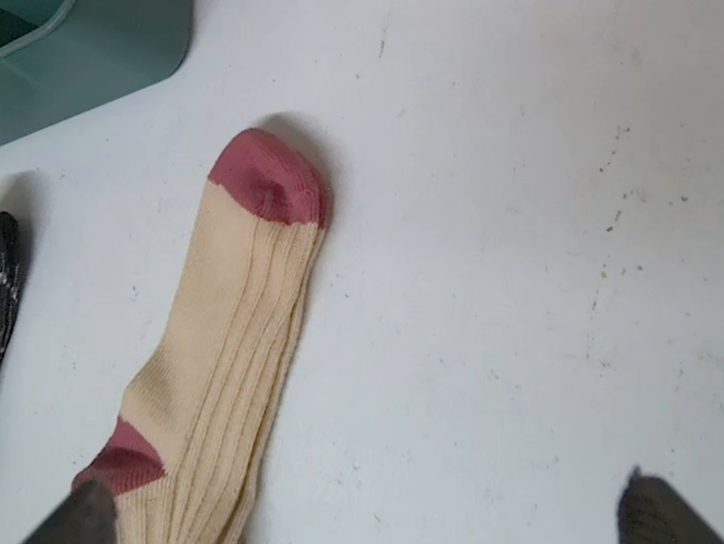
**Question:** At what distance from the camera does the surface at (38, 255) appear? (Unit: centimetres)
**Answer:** 41.3 cm

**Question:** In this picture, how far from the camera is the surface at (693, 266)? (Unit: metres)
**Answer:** 0.227 m

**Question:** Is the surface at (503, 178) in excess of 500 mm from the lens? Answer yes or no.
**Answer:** no

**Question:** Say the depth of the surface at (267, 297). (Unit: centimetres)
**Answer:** 30.8 cm

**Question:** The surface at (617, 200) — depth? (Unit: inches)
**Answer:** 9.5 in

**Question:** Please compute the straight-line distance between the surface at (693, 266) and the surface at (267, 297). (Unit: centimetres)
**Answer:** 17.6 cm

